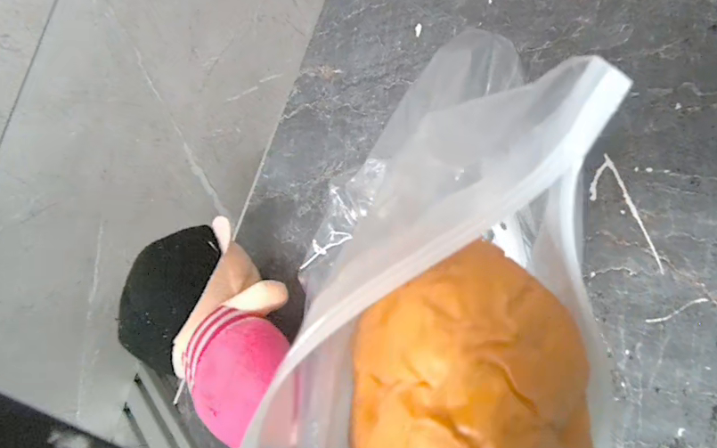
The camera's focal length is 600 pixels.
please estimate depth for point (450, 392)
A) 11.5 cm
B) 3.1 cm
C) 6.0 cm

A

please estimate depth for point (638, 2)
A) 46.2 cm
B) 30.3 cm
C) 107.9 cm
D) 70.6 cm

B

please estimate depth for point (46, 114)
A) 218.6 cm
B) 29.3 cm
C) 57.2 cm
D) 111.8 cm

C

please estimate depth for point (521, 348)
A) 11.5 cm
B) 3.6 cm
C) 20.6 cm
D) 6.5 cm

A

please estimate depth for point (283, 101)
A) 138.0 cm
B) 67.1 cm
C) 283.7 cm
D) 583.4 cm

B

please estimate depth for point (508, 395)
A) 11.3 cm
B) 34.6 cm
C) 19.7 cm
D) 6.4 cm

A

